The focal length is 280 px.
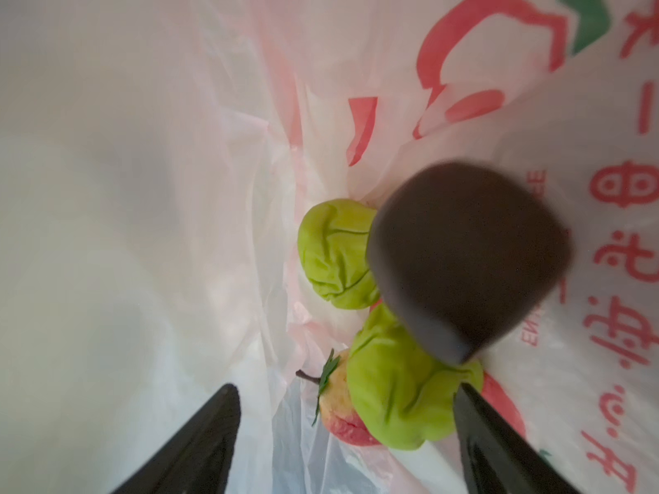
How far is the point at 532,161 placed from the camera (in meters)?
0.093

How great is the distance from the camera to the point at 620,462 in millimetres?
92

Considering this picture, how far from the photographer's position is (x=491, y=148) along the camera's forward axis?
0.105 metres

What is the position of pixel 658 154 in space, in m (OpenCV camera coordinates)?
(0.085, -0.022, 0.067)

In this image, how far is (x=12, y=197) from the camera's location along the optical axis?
369 millimetres

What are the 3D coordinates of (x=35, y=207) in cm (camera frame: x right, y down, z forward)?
(-38.4, -4.9, 37.8)

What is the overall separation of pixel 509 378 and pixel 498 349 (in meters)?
0.013

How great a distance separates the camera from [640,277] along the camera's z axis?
7.6 centimetres

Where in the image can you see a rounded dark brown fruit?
[466, 256]

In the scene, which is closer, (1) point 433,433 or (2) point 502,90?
(2) point 502,90

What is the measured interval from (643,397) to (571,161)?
0.072m

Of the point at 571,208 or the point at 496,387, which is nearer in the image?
the point at 571,208

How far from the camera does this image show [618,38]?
2.70 inches

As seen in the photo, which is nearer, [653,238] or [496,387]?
[653,238]

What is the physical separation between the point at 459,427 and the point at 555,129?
0.098m

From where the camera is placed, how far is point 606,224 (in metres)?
0.080

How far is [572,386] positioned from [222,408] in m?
0.123

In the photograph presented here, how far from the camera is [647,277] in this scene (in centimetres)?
7.5
